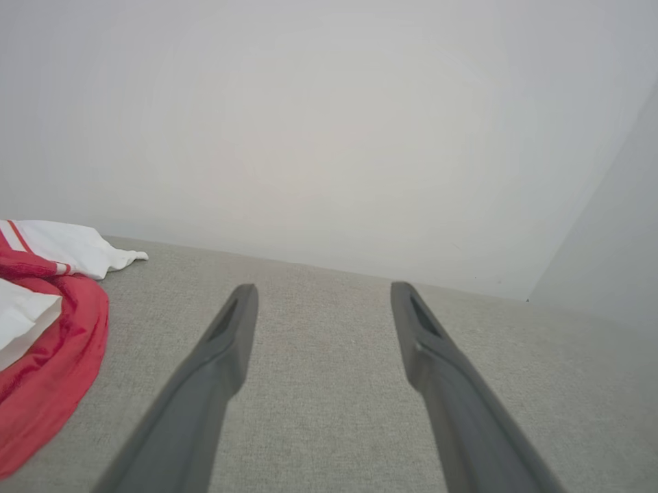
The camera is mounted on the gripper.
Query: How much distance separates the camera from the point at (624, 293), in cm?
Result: 88.2 centimetres
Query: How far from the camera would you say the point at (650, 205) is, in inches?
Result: 29.0 inches
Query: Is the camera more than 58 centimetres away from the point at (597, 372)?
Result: nope
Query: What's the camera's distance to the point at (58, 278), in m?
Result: 0.286 metres
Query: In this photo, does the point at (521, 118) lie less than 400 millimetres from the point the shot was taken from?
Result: nope
